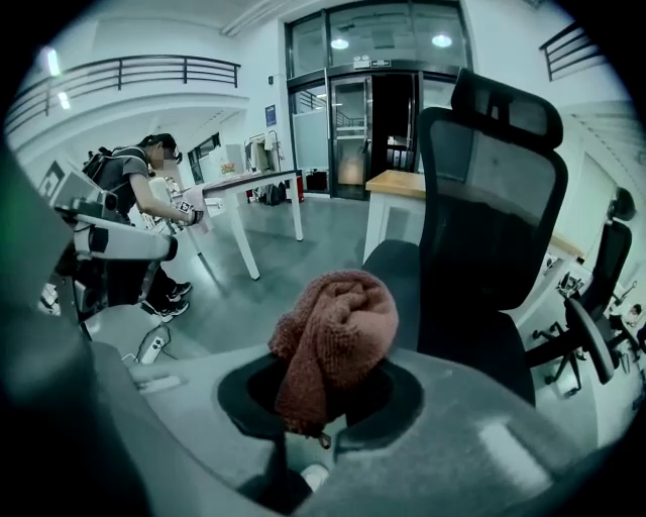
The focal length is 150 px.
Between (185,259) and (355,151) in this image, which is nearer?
(185,259)

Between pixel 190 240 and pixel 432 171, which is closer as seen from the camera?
pixel 432 171

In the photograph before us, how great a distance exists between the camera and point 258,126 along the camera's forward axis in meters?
2.555

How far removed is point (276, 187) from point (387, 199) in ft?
10.082

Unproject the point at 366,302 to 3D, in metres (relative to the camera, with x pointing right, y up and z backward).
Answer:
(0.026, -0.025, -0.090)

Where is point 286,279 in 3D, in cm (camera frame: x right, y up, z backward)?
(-30.7, -14.0, -120.2)

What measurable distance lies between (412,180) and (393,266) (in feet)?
1.995

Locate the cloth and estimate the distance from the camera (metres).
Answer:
(338,338), 0.069 metres

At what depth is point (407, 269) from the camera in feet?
0.670

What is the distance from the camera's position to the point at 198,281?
120.8 centimetres

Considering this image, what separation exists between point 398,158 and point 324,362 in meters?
3.557

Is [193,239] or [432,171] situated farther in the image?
[193,239]

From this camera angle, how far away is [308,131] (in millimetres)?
2602

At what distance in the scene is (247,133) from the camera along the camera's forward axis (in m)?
2.734

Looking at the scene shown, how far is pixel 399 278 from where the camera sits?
19.1cm

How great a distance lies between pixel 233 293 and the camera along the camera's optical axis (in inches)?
42.78

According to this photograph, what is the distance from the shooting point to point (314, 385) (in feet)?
0.220

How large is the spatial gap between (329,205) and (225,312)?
2445 millimetres
